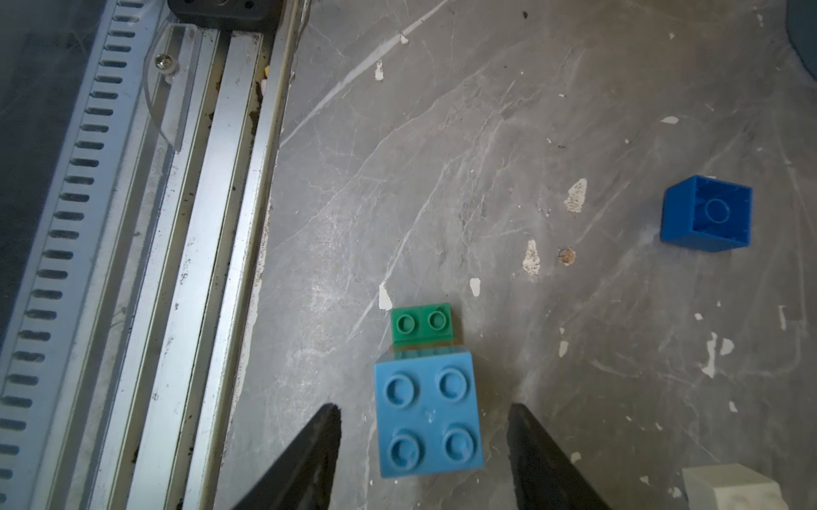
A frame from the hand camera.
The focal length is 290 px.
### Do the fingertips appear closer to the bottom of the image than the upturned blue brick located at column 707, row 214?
Yes.

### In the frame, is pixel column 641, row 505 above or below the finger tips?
Pixel column 641, row 505 appears below the finger tips in the frame.

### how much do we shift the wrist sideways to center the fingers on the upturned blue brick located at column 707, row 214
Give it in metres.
Around 0.159m to the right.

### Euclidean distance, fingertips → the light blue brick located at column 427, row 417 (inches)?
About 0.3in.

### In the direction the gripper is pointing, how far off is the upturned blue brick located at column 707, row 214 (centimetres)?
9.0cm ahead.

